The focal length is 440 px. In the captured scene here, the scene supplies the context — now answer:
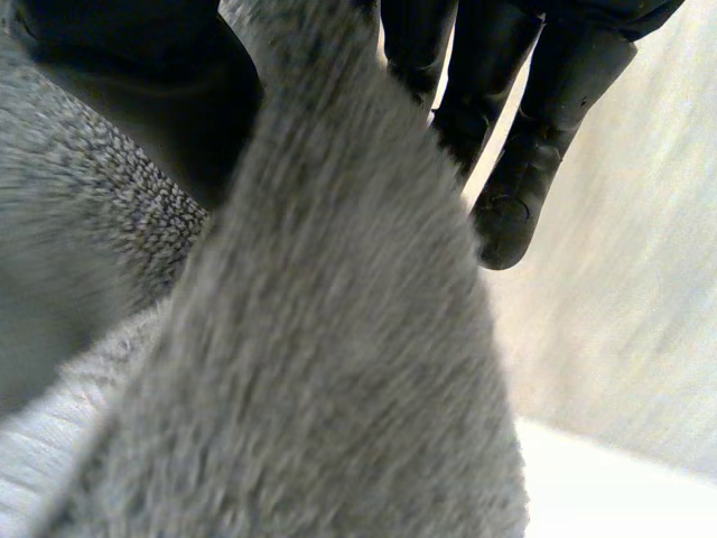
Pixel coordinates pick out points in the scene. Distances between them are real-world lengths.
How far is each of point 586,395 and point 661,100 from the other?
0.35 meters

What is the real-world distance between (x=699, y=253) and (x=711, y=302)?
2.02 inches

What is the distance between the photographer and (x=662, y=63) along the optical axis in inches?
19.10

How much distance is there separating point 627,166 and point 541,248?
0.433ft

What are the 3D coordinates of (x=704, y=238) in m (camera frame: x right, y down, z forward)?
(0.368, -0.029, 0.460)

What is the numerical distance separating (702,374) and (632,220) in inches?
7.02

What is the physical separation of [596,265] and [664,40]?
25.8cm

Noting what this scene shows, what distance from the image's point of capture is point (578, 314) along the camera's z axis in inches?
20.88

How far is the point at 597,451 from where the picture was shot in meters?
0.51

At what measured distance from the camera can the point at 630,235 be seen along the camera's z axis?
0.50 m

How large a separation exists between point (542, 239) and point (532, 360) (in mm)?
154

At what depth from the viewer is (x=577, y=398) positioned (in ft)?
1.74

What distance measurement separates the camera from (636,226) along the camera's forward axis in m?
0.50

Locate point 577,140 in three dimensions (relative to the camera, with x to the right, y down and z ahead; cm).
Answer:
(27.2, -15.2, 53.5)

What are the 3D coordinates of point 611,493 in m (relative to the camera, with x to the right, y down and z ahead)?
(0.275, 0.245, 0.469)

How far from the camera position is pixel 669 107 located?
1.577 ft

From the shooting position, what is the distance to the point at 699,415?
0.46 meters

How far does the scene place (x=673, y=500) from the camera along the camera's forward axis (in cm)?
46.7
